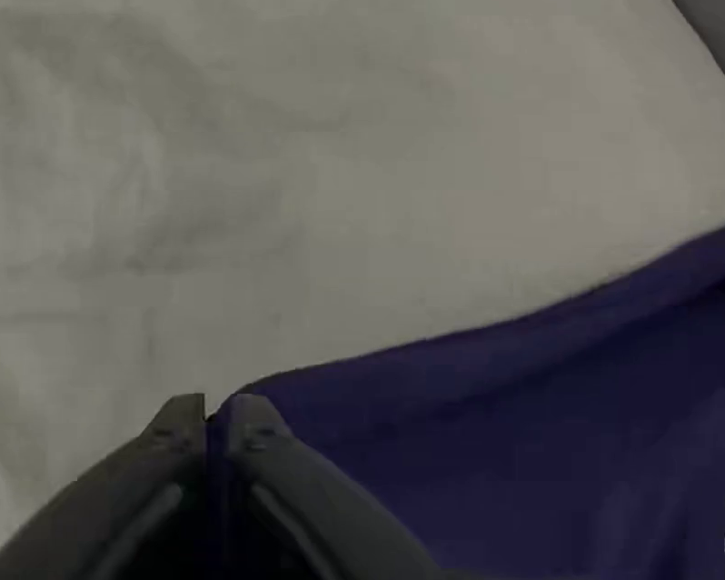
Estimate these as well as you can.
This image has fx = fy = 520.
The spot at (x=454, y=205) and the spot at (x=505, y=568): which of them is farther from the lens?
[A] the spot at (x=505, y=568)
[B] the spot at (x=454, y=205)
B

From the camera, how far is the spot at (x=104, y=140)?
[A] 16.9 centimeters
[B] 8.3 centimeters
A

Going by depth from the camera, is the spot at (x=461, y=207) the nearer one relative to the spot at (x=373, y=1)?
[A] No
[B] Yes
B

